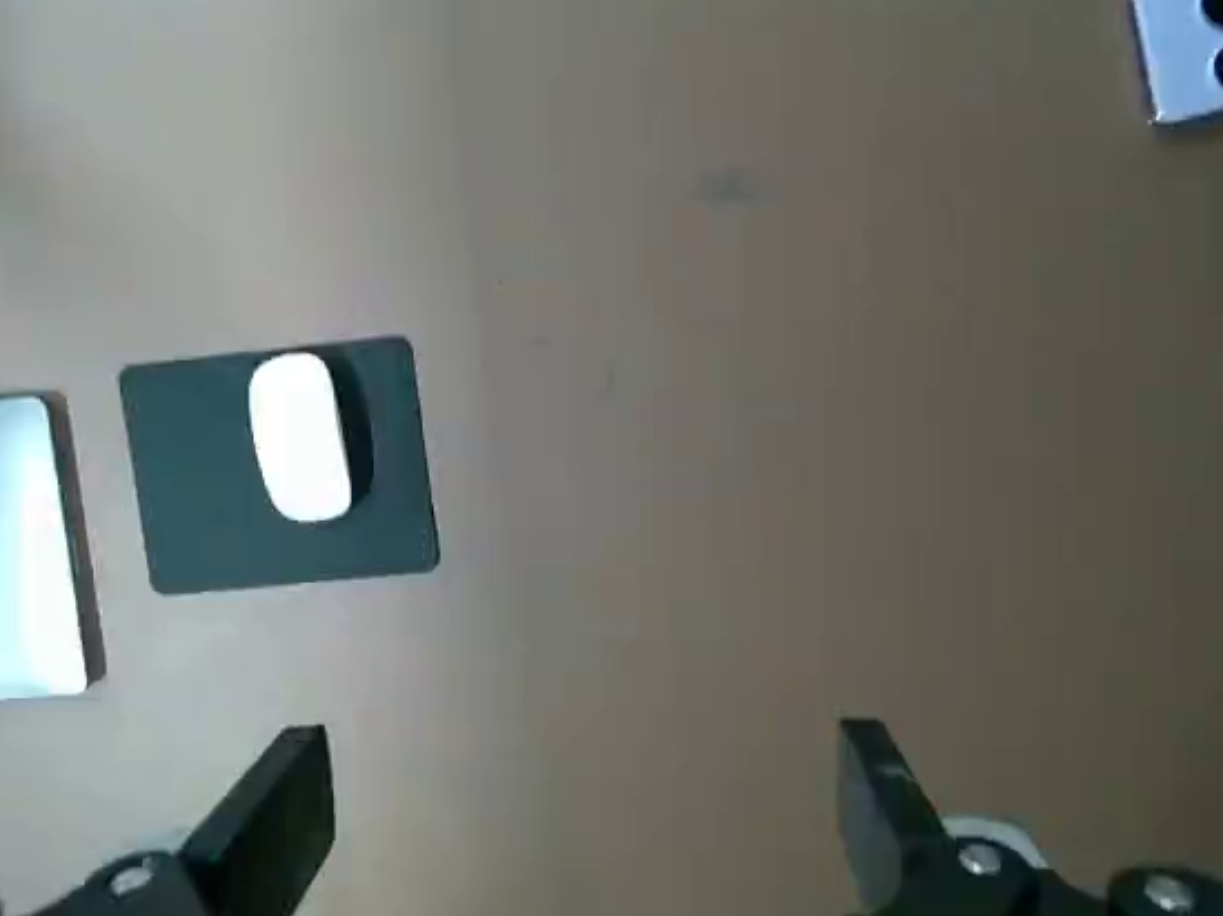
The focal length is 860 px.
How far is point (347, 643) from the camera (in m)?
0.607
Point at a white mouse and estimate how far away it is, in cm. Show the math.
Pixel: (296, 432)
Endpoints: (283, 354), (313, 520)
Apparent size = sqrt((313 - 283)^2 + (520 - 354)^2) = 169 px
Real size ≈ 11.5 cm
Distance from the camera = focal length * real size / apparent size = 860 * 11.5 / 169 = 58.5 cm
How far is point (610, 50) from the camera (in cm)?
56.4
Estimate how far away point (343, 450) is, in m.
0.582
